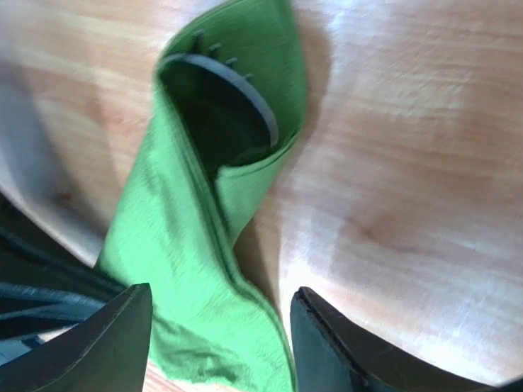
Query: In a straight line, how far is the dark utensil @ (x=226, y=91) from the fingertips? No need to be exact.
Result: 6 centimetres.
Query: If the hand keeps moving straight where it points, how far until the fingertips are level with the napkin @ (x=198, y=244)? No need to be exact.
Result: 2 centimetres.
